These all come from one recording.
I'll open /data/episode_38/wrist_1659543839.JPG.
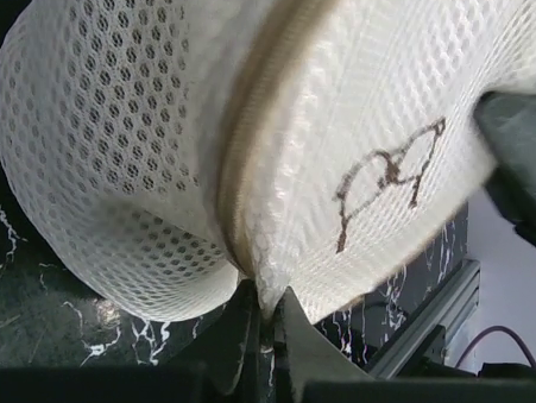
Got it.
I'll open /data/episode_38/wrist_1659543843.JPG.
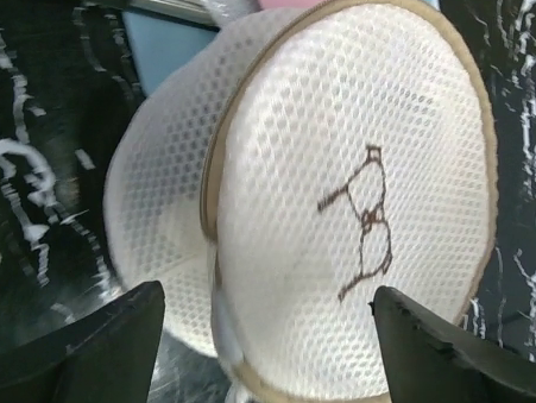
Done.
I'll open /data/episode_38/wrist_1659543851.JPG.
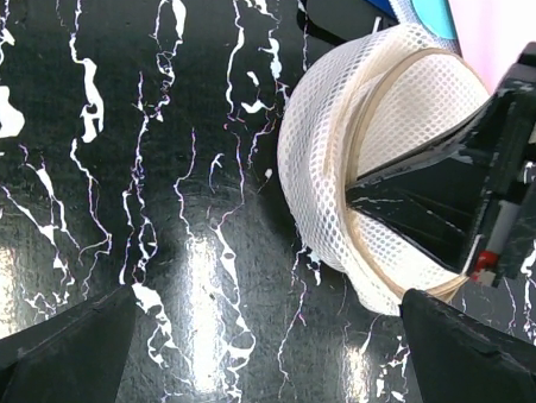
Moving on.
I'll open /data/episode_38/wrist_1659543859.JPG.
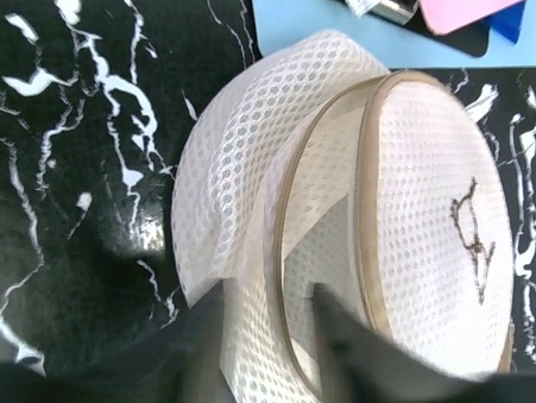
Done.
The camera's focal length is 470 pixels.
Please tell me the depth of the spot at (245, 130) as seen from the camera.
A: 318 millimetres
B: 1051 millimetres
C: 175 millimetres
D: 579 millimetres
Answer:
C
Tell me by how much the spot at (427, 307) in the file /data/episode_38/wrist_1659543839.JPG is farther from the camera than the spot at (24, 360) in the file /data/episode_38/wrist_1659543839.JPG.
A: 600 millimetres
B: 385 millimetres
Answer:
B
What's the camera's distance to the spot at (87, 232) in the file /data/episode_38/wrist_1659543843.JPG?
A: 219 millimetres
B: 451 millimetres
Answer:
A
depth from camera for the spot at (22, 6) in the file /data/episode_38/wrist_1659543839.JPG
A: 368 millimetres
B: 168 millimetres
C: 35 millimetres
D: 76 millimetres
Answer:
B
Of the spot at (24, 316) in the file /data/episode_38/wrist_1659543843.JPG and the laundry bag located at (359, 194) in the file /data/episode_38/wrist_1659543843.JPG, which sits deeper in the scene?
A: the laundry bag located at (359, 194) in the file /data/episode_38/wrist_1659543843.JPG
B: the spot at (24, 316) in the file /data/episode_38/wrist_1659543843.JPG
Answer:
B
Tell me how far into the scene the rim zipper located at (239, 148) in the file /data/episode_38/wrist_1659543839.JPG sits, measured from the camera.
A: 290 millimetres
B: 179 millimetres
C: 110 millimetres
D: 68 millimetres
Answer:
C
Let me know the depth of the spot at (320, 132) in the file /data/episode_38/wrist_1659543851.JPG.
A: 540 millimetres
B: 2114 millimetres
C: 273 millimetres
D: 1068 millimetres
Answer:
C
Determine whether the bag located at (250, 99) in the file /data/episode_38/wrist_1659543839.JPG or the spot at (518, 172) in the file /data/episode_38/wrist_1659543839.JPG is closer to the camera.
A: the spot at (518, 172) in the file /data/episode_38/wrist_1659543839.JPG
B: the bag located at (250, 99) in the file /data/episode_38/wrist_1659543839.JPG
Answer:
B
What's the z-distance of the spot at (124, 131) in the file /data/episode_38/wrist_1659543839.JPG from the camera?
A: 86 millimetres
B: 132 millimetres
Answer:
B
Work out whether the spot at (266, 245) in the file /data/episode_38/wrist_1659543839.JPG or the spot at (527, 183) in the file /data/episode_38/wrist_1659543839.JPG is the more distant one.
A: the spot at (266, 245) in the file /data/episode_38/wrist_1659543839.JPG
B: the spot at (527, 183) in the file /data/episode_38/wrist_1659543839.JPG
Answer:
B
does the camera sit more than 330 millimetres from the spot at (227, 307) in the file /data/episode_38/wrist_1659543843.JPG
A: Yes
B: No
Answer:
B
